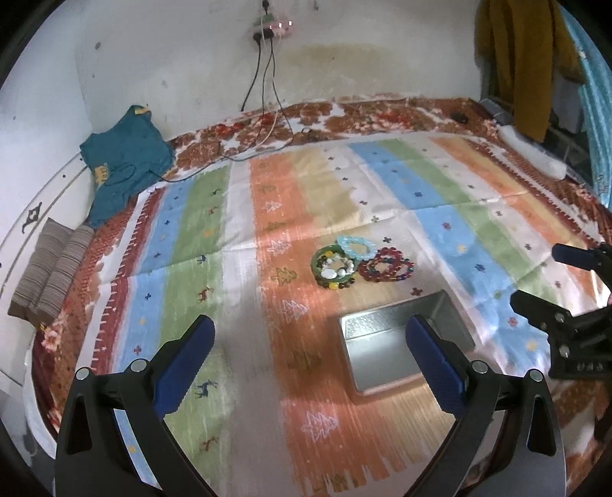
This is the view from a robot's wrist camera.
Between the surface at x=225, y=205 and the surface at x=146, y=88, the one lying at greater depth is the surface at x=146, y=88.
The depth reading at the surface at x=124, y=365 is 26 cm.
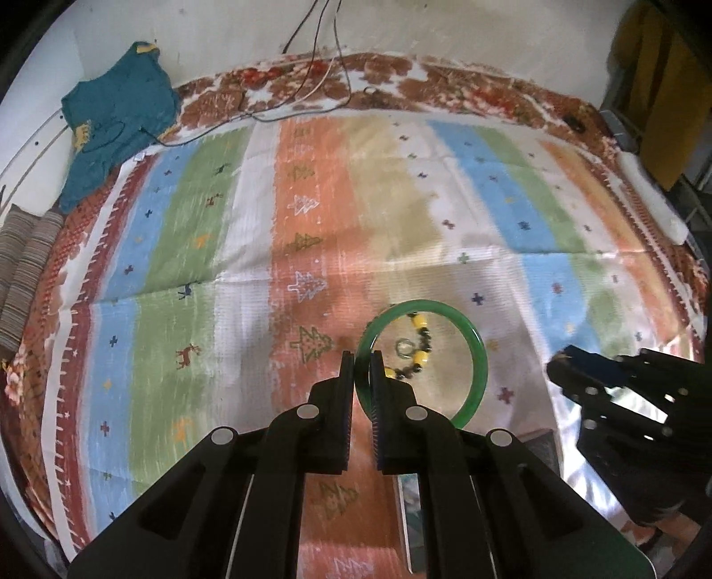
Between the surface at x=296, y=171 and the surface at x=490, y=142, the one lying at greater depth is the surface at x=490, y=142.
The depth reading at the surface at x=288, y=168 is 39 cm.
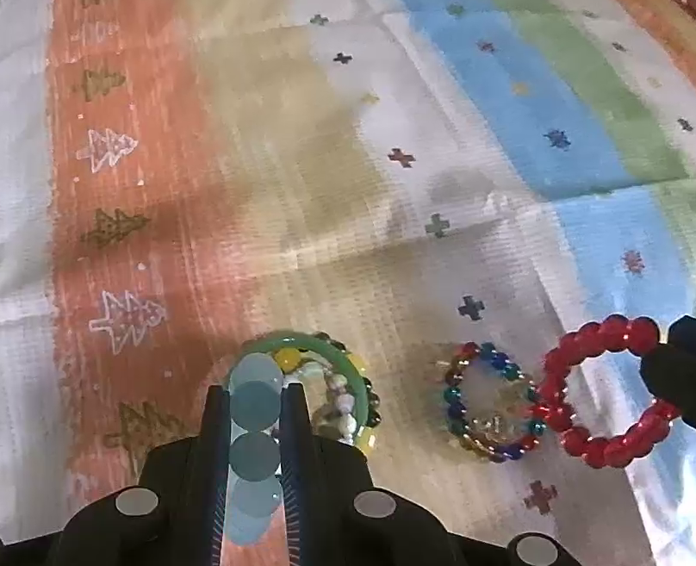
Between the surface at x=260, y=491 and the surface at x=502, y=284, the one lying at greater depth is the surface at x=502, y=284.
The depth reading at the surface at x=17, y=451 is 22 cm.
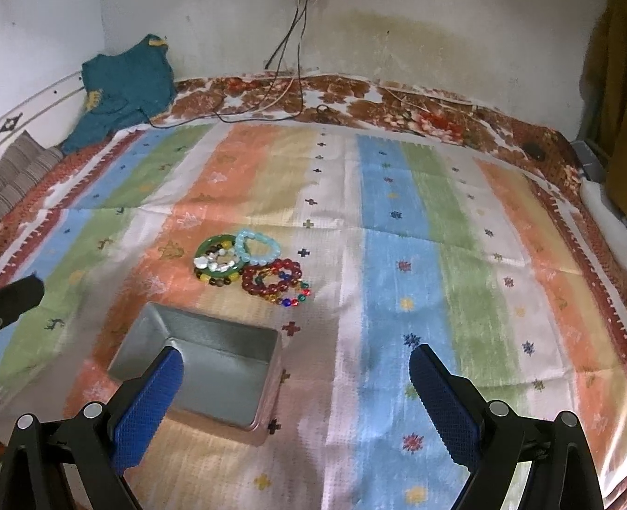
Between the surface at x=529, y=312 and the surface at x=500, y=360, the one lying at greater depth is the surface at x=529, y=312.
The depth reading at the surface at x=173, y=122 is 74 cm.
